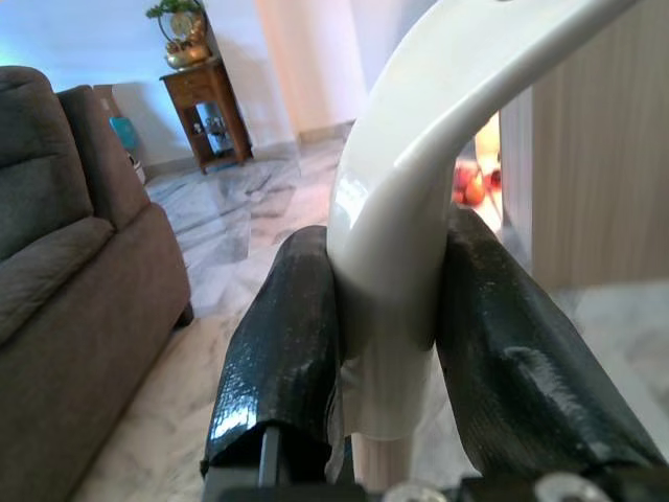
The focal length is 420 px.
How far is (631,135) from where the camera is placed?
3.149ft

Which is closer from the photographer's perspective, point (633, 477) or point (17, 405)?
point (633, 477)

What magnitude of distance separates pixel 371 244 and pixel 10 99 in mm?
1216

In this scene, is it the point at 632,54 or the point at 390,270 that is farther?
the point at 632,54

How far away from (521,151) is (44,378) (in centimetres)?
126.6

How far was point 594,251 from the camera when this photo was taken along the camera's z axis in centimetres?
113.6

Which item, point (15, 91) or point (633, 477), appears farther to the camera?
point (15, 91)

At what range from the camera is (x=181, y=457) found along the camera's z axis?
106.9 centimetres

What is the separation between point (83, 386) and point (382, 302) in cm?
112.3

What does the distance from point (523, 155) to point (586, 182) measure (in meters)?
0.17

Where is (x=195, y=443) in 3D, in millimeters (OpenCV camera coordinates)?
(-372, 514, 1096)

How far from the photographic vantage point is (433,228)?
67 millimetres

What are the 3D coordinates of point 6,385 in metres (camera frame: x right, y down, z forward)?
(-0.644, 0.269, 0.816)

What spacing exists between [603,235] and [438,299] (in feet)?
4.03

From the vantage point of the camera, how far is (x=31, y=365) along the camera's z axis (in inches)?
33.85

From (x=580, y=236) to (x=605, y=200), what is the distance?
4.49 inches

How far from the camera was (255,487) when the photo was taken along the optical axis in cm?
10.0

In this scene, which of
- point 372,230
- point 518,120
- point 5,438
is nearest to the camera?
point 372,230

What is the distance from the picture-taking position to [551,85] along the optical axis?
3.035 ft

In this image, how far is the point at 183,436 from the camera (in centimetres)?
112.6

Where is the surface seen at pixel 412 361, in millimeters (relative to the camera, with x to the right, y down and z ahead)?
(15, 24, 87)

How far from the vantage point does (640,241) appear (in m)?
1.10

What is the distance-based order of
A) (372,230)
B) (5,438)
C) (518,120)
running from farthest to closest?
(518,120)
(5,438)
(372,230)
